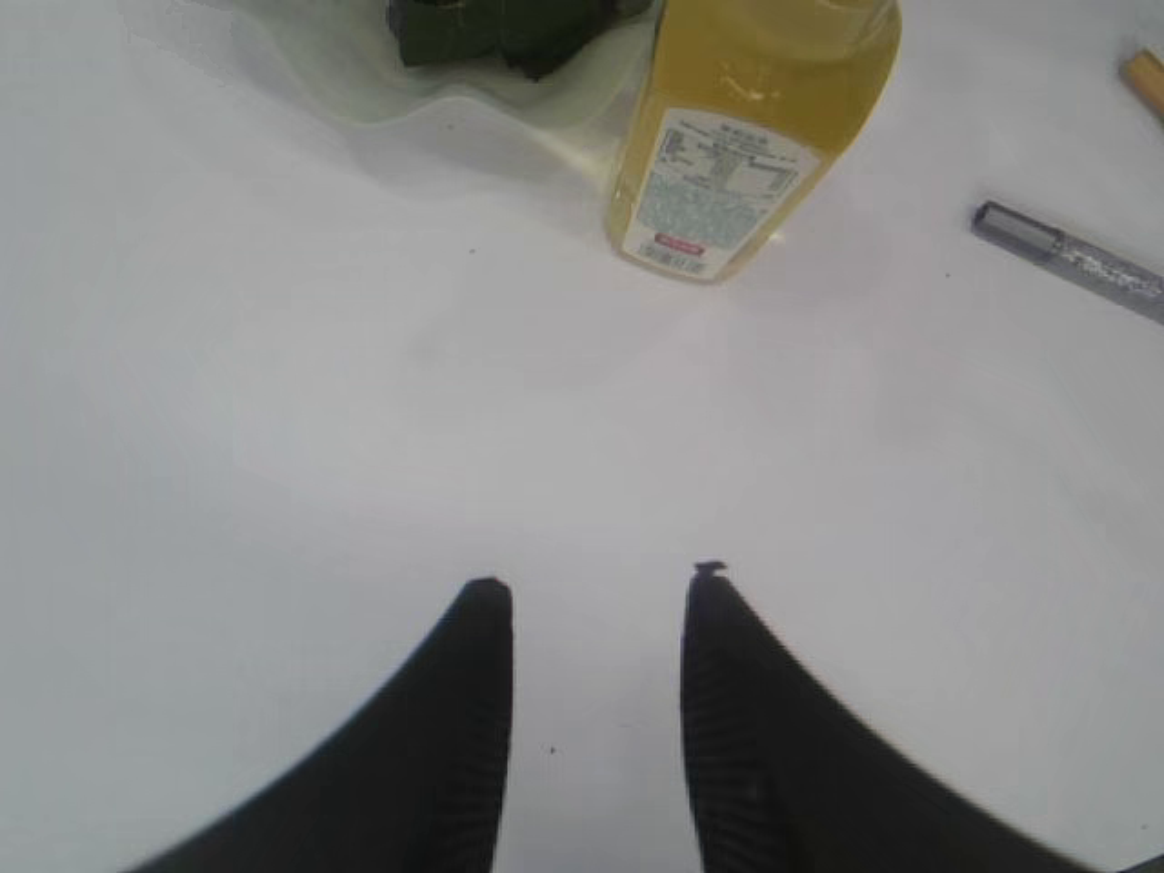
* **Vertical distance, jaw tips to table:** 21 centimeters
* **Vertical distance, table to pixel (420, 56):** 2 centimeters
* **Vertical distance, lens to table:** 33 centimeters
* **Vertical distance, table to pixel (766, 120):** 13 centimeters
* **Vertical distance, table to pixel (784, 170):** 11 centimeters
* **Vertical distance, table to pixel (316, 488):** 0 centimeters
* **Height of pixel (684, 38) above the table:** 13 centimeters
